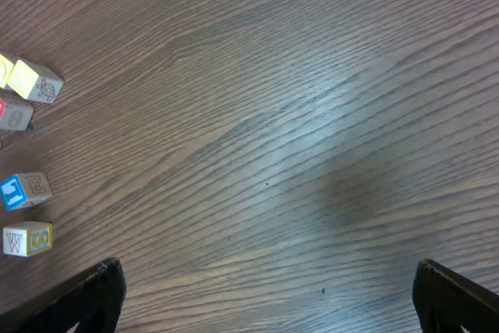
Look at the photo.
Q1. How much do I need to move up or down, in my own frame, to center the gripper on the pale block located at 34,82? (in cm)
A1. Up 2.3 centimetres

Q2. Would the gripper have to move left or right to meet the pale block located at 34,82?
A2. Left

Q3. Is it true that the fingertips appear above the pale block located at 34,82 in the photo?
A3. Nope

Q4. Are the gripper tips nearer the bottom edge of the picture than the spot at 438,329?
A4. Nope

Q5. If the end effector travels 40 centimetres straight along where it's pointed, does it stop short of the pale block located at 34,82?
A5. Nope

